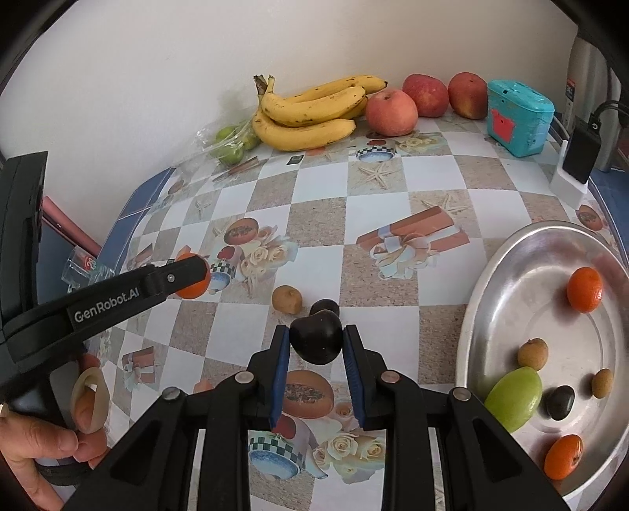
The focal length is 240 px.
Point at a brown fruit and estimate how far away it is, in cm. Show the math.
Position in the image: (287, 299)
Edge pixels: (271, 300), (302, 300)
Span in pixels = 302 - 271 = 31 px
Physical span ~ 2.7 cm
Distance = focal length * physical span / span in pixels = 240 * 2.7 / 31 = 20.9 cm
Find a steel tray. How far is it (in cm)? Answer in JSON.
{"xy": [491, 283], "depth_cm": 13.9}
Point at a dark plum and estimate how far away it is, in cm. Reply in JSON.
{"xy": [316, 337], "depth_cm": 11.8}
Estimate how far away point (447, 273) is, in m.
0.182
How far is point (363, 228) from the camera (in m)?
0.232
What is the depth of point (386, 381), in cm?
7.6
